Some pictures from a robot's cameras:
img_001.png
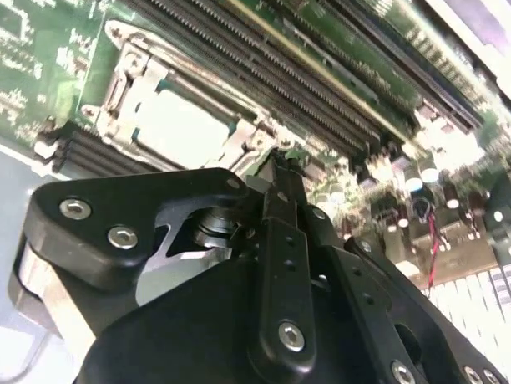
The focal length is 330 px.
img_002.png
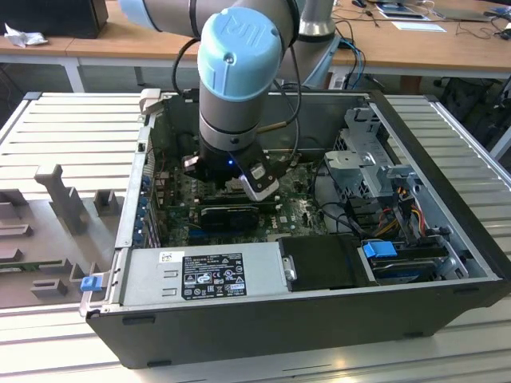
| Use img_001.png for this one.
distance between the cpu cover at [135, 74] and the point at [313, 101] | 8.4 centimetres |
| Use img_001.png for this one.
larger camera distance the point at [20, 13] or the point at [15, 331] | The point at [15, 331] |
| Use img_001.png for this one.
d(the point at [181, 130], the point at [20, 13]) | 8.5 centimetres |
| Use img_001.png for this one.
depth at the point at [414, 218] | 19.8 centimetres |
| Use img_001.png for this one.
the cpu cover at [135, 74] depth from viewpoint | 15.3 centimetres |
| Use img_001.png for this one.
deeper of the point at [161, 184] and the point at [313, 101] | The point at [313, 101] |
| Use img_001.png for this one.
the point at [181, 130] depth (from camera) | 17.1 centimetres |
